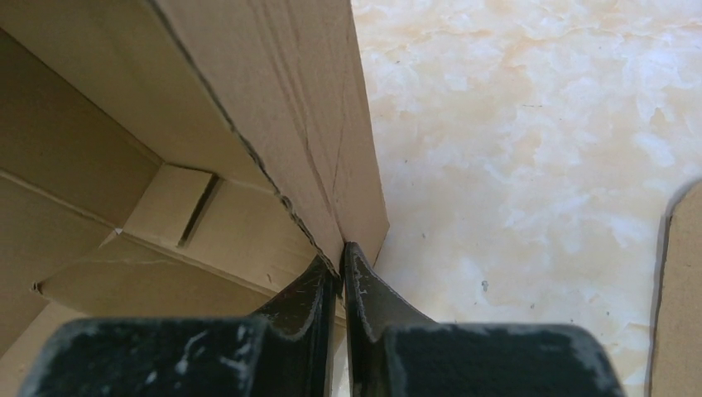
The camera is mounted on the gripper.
Query: How far from the camera would you say the surface at (548, 179) is?
Result: About 0.22 metres
Query: What distance separates the surface at (216, 38) from the camera?
Result: About 0.06 metres
Query: how much farther is the surface at (408, 112) compared to the surface at (303, 73)
Result: About 0.17 metres
